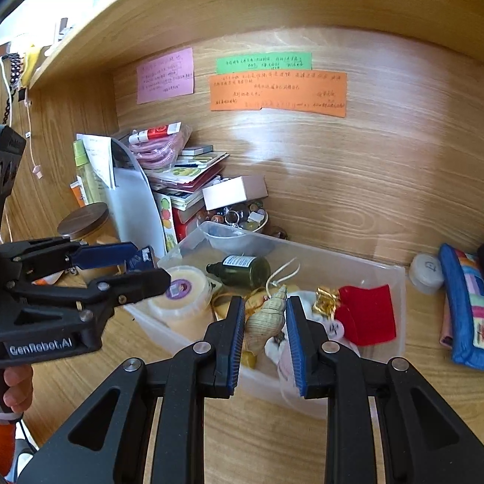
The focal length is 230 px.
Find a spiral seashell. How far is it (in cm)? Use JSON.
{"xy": [265, 323], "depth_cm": 11.4}
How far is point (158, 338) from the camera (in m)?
0.214
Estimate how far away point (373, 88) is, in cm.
21.6
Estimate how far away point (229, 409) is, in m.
0.178
